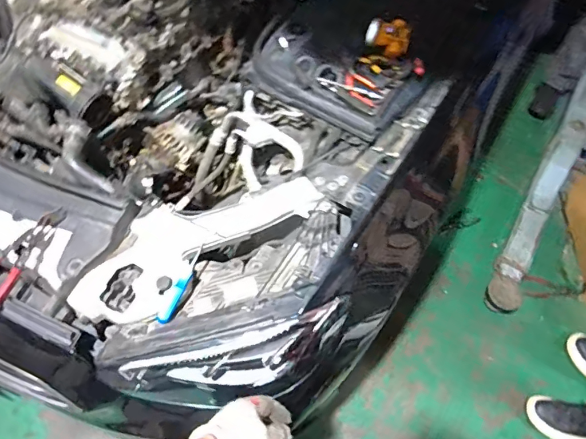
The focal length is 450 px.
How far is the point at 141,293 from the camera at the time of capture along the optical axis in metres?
0.842

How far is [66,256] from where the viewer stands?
2.837 feet

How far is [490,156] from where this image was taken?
71.72 inches

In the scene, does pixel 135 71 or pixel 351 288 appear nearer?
pixel 351 288

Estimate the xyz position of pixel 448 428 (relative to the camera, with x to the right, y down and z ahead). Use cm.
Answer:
(47.9, 64.6, 139.2)

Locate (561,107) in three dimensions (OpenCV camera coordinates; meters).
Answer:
(1.150, -0.480, 1.947)

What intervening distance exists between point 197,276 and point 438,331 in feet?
3.296

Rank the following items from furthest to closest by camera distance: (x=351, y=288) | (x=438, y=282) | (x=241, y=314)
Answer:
1. (x=438, y=282)
2. (x=351, y=288)
3. (x=241, y=314)

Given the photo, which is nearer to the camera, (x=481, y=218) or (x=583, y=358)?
(x=583, y=358)

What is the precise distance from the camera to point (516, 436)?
1.404 metres

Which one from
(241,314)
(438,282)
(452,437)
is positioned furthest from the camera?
(438,282)

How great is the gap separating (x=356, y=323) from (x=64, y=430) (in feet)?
3.689

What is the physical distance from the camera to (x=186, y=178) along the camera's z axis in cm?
119.9

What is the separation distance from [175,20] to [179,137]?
0.294m

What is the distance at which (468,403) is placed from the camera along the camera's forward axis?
57.19 inches

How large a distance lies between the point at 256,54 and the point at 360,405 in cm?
107.8

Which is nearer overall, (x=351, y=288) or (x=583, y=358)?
(x=351, y=288)

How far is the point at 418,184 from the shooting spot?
0.899 meters

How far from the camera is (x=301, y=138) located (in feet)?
3.222

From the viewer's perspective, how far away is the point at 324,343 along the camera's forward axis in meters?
0.894

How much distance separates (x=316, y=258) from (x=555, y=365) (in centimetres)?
111.3

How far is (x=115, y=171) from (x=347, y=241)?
2.106 ft

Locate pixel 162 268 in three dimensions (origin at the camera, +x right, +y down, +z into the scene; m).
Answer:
(-0.247, 0.093, 0.854)
